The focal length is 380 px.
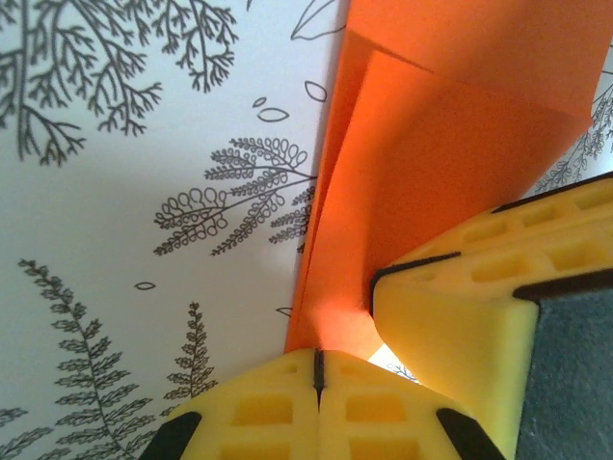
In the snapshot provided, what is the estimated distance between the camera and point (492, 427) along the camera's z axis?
6.5 cm

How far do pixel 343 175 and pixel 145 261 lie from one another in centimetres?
4.3

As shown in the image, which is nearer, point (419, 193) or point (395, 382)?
point (395, 382)

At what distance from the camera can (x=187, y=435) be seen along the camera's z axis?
0.057 meters

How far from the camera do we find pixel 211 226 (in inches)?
2.82

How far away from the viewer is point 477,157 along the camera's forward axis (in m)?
0.101

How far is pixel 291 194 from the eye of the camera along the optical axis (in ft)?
0.256

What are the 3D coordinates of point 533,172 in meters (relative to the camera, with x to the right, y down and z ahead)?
(0.071, -0.018, 0.115)

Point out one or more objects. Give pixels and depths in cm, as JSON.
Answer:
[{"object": "paper", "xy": [433, 144], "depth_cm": 9.1}]

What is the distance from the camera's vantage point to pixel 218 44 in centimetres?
6.3

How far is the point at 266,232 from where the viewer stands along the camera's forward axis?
7.8 centimetres

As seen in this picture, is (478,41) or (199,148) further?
(478,41)

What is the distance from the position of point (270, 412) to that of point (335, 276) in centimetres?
3.3

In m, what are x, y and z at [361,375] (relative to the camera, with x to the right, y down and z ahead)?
(0.011, 0.029, 0.075)

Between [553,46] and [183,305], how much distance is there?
119 mm

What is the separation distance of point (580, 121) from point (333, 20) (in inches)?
3.90

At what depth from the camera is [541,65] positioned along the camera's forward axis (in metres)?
0.104
